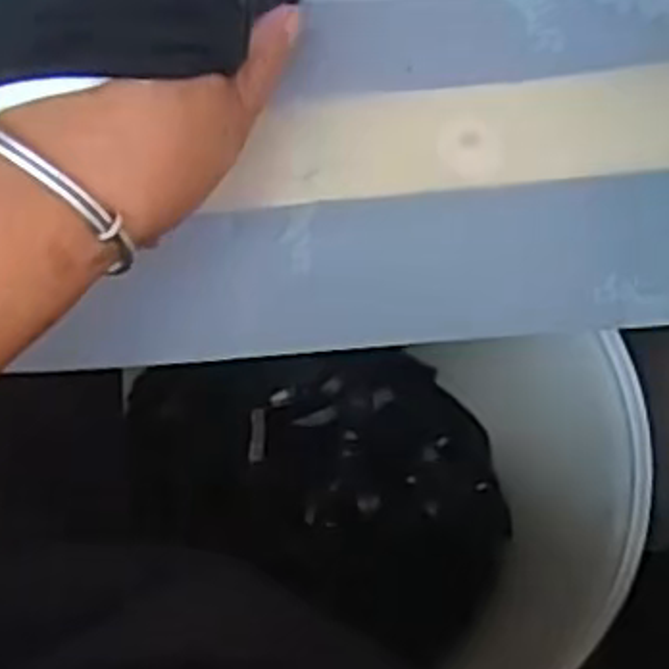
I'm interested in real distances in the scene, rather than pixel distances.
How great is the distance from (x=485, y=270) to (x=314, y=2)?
0.363 ft

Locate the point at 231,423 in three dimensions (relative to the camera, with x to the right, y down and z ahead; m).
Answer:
(-0.067, 0.056, 0.746)

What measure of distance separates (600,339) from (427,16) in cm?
23.6

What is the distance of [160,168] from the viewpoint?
31.3cm

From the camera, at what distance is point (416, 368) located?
0.81 meters

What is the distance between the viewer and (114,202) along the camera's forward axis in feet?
1.00

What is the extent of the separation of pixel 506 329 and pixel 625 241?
0.05 meters

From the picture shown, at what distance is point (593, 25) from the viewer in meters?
0.41

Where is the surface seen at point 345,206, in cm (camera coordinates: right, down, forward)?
(0.3, -4.3, 38.4)

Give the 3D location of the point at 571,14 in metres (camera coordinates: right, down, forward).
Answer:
(0.082, -0.113, 0.408)

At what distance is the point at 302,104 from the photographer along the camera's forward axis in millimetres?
393

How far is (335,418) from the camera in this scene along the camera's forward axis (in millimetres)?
754

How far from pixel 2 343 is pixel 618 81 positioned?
0.738 ft

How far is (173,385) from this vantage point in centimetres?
75.1

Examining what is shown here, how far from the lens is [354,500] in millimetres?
738

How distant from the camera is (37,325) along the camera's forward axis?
0.988 ft
